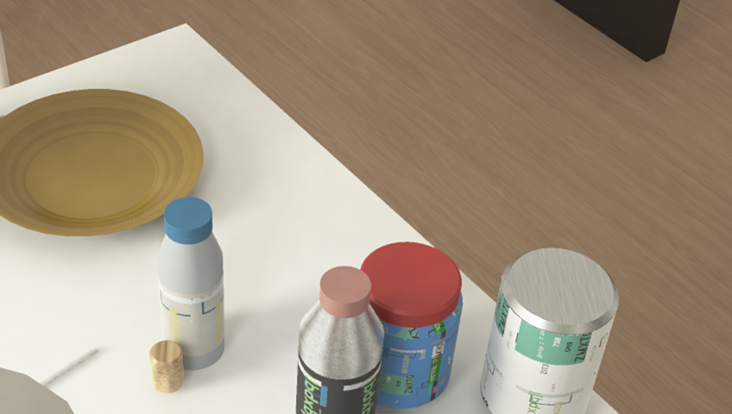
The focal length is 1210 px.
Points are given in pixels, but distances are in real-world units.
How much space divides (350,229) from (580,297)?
0.242 m

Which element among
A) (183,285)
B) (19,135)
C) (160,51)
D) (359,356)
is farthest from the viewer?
(160,51)

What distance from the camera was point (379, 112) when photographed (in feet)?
7.442

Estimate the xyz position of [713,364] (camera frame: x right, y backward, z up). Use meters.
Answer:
(0.534, -1.866, -0.242)

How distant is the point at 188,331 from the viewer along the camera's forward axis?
803mm

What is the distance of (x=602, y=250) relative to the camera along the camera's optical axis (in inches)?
80.13

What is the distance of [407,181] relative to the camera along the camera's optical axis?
6.991 ft

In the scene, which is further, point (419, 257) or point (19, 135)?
point (19, 135)

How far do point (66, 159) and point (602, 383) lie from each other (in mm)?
1082

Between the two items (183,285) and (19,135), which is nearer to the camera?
(183,285)

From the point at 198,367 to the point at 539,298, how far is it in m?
0.242

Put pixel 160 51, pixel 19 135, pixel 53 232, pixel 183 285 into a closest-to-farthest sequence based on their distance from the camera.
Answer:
pixel 183 285 → pixel 53 232 → pixel 19 135 → pixel 160 51

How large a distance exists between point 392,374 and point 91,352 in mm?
209

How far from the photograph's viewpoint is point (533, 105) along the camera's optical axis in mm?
2316

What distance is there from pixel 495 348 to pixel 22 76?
169.5cm

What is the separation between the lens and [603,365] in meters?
1.850

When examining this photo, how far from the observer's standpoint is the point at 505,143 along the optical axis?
222.6 cm

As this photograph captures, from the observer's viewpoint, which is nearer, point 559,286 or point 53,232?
point 559,286

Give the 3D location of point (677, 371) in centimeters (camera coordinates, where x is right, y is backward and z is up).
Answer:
(47.5, -185.1, -25.1)

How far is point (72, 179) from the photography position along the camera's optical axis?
0.957m

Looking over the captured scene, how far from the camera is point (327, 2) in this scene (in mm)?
2528

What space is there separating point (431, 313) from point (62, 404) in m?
0.474

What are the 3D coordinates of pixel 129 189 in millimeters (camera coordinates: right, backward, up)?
(-186, -953, 14)
